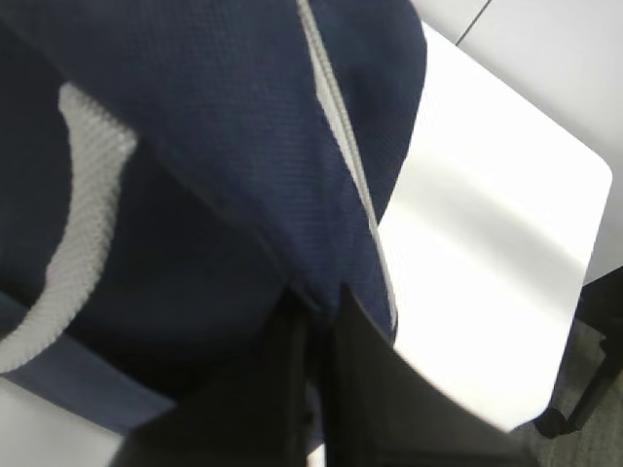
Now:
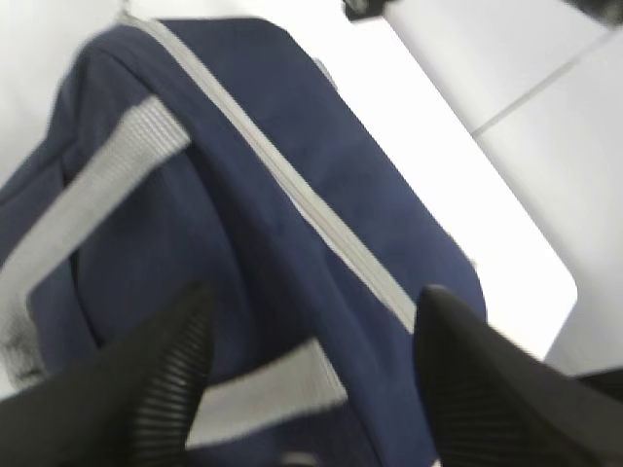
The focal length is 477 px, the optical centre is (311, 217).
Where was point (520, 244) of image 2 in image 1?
[529, 134]
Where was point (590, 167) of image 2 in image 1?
[581, 30]
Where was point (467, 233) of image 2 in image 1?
[468, 136]
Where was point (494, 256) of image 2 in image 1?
[504, 152]
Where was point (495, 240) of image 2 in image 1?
[501, 136]
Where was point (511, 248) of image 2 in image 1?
[521, 140]
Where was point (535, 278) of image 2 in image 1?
[557, 164]
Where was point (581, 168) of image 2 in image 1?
[572, 34]
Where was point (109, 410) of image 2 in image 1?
on the gripper
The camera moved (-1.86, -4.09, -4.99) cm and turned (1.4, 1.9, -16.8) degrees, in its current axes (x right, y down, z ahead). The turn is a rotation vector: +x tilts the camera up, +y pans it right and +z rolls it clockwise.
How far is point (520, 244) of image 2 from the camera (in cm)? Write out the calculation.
Same point in image 1: (529, 134)
Lens distortion: small
Without the rotation = (529, 134) rotated by (-1.4, -1.9, 16.8) degrees = (523, 210)
Parallax in y = 210 − 244 = -34 px
Pixels from centre = 210 − 217 = -7 px
Depth = (focal length × move down − pixels from centre × move ahead) / parallax = (477 × (-4.09) − (-7) × (-4.99)) / (-34) = (-1950.93 − 34.93) / (-34) = -1985.86 / (-34) = 58.4 cm
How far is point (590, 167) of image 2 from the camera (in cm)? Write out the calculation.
Same point in image 1: (581, 30)
Lens distortion: small
Without the rotation = (581, 30) rotated by (-1.4, -1.9, 16.8) degrees = (598, 128)
Parallax in y = 128 − 167 = -39 px
Pixels from centre = 128 − 217 = -89 px
Depth = (focal length × move down − pixels from centre × move ahead) / parallax = (477 × (-4.09) − (-89) × (-4.99)) / (-39) = (-1950.93 − 444.11) / (-39) = -2395.04 / (-39) = 61.4 cm
